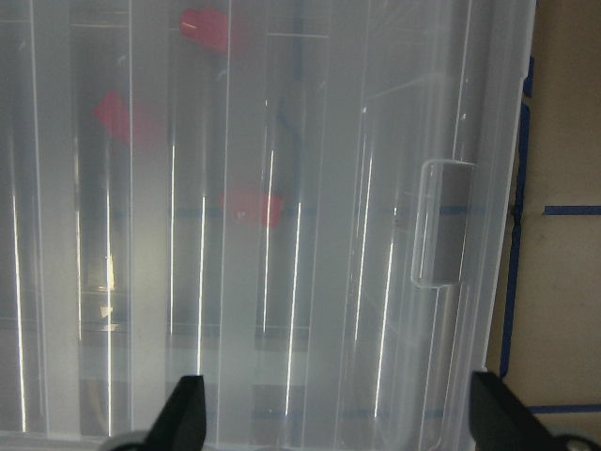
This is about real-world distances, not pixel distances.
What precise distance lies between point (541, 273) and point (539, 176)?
11.1cm

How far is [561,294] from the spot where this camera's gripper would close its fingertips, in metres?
0.44

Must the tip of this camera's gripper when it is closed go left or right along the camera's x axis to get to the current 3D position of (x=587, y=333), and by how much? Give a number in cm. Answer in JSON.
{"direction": "right", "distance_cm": 31.7}

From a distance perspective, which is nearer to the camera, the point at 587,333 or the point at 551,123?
the point at 551,123

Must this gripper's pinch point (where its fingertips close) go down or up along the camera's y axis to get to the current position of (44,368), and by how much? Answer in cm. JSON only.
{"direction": "down", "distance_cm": 4.1}

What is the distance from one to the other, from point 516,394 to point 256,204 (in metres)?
0.42

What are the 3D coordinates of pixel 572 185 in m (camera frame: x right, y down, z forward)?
(0.292, -0.041, 0.475)

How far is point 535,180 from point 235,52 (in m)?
0.36

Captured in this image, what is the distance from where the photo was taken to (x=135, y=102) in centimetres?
27.6

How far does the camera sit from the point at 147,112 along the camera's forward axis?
27.7cm

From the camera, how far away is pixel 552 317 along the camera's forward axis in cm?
49.9

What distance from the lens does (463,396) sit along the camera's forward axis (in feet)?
1.04

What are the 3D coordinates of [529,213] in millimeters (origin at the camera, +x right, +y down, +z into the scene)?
(246, -10, 478)

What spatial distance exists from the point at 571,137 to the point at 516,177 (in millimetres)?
71

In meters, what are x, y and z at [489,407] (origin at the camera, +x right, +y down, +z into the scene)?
(0.055, 0.055, 0.129)

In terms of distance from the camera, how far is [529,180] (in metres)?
0.47

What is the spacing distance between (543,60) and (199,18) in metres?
0.37

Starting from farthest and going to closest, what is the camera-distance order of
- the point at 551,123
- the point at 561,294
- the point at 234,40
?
the point at 561,294 → the point at 551,123 → the point at 234,40

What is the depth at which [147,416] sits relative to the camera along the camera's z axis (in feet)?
1.01

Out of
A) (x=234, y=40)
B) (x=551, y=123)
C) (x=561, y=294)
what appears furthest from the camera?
(x=561, y=294)

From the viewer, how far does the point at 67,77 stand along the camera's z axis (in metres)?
0.27

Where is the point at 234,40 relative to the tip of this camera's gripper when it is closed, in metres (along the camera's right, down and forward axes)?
(-0.056, -0.174, 0.113)

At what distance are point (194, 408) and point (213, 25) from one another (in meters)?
0.23

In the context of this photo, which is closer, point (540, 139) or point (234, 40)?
point (234, 40)

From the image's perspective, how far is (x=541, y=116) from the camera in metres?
0.46

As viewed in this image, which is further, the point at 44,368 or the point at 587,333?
the point at 587,333

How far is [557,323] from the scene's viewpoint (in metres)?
0.50
